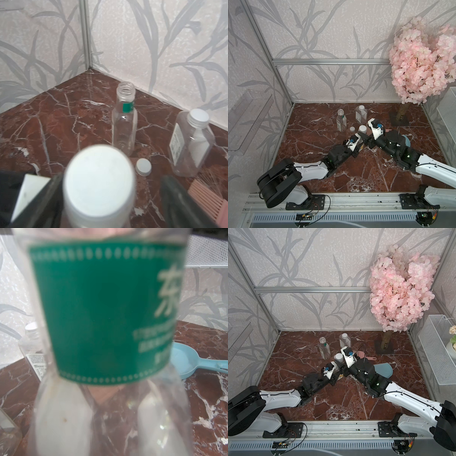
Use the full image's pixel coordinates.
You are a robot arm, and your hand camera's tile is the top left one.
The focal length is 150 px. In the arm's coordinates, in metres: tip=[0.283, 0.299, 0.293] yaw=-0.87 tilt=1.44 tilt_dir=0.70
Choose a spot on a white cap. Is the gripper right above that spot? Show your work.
White cap: pixel (99, 182)
Spot straight below the gripper: (112, 181)
Offset right in the picture: about -0.007 m
Offset up in the picture: about -0.008 m
Picture right, in the arm's axes = (cos(yaw), sin(yaw)) = (cos(-0.87), sin(-0.87)) = (0.645, -0.764)
Picture up, in the arm's axes = (-sin(yaw), cos(yaw)) = (0.764, 0.645)
Move = offset right * picture right + offset up * picture up = -0.007 * (0.645, -0.764) + (-0.008) * (0.764, 0.645) = (-0.011, 0.000) m
Target = tip + move = (0.283, 0.299) + (-0.011, 0.000) = (0.272, 0.299) m
Length of the move = sqrt((-0.011)^2 + 0.000^2) = 0.011 m
Lined up (within 0.02 m)? 0.011 < 0.02, so yes
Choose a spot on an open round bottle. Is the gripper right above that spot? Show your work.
Open round bottle: pixel (124, 121)
Spot straight below the gripper: (112, 181)
Offset right in the picture: about 0.025 m
Offset up in the picture: about 0.214 m
Picture right, in the arm's axes = (cos(yaw), sin(yaw)) = (cos(-0.87), sin(-0.87)) = (0.645, -0.764)
Picture up, in the arm's axes = (-sin(yaw), cos(yaw)) = (0.764, 0.645)
Move = offset right * picture right + offset up * picture up = 0.025 * (0.645, -0.764) + 0.214 * (0.764, 0.645) = (0.180, 0.119) m
Target = tip + move = (0.283, 0.299) + (0.180, 0.119) = (0.463, 0.418) m
Length of the move = sqrt(0.180^2 + 0.119^2) = 0.216 m
Lined up (within 0.02 m)? 0.216 >= 0.02, so no
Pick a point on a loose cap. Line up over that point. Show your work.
Loose cap: pixel (143, 166)
Spot straight below the gripper: (112, 181)
Offset right in the picture: about 0.076 m
Offset up in the picture: about 0.179 m
Picture right, in the arm's axes = (cos(yaw), sin(yaw)) = (cos(-0.87), sin(-0.87)) = (0.645, -0.764)
Picture up, in the arm's axes = (-sin(yaw), cos(yaw)) = (0.764, 0.645)
Move = offset right * picture right + offset up * picture up = 0.076 * (0.645, -0.764) + 0.179 * (0.764, 0.645) = (0.186, 0.057) m
Target = tip + move = (0.283, 0.299) + (0.186, 0.057) = (0.469, 0.356) m
Length of the move = sqrt(0.186^2 + 0.057^2) = 0.195 m
Already lined up (within 0.02 m)? 0.195 >= 0.02, so no
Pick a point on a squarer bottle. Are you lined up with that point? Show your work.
Squarer bottle: pixel (190, 142)
Spot straight below the gripper: (112, 181)
Offset right in the picture: about 0.162 m
Offset up in the picture: about 0.162 m
Picture right, in the arm's axes = (cos(yaw), sin(yaw)) = (cos(-0.87), sin(-0.87)) = (0.645, -0.764)
Picture up, in the arm's axes = (-sin(yaw), cos(yaw)) = (0.764, 0.645)
Move = offset right * picture right + offset up * picture up = 0.162 * (0.645, -0.764) + 0.162 * (0.764, 0.645) = (0.228, -0.019) m
Target = tip + move = (0.283, 0.299) + (0.228, -0.019) = (0.511, 0.280) m
Length of the move = sqrt(0.228^2 + (-0.019)^2) = 0.229 m
Lined up (within 0.02 m)? 0.229 >= 0.02, so no
